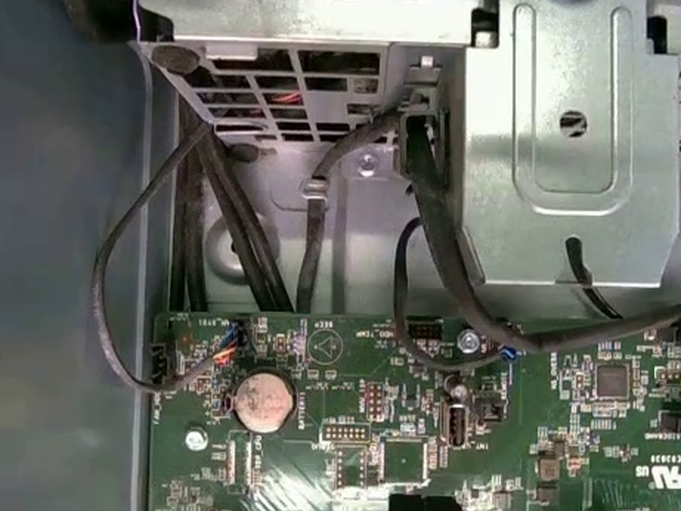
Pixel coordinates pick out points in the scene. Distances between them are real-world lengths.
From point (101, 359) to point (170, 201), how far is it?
2.79 inches

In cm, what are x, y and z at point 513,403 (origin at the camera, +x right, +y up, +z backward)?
(6.1, -5.2, -20.1)

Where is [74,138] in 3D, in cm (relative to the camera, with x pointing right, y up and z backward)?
(-6.9, 3.1, -15.8)

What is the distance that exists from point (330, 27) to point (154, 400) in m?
0.140

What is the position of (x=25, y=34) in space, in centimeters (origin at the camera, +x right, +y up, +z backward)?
(-7.0, 4.9, -13.5)

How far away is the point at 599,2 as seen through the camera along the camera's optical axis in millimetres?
127

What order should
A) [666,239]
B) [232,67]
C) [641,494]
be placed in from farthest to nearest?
[641,494] → [232,67] → [666,239]

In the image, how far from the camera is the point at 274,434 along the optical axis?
0.203m

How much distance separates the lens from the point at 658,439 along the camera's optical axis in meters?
0.198

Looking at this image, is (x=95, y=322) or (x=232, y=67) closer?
(x=232, y=67)

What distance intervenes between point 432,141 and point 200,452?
0.133 metres

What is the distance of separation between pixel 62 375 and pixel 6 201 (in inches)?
1.92

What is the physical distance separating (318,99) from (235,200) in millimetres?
60

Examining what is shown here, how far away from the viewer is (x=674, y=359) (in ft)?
0.658

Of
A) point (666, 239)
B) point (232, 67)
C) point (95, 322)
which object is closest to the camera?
point (666, 239)

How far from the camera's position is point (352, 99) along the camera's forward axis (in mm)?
169

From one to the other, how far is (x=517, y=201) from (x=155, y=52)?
0.089 meters

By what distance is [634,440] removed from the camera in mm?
199

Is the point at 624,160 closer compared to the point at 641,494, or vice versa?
the point at 624,160

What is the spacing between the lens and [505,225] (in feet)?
0.408

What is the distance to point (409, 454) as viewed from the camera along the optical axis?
7.92 inches

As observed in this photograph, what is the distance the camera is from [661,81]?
4.94 inches
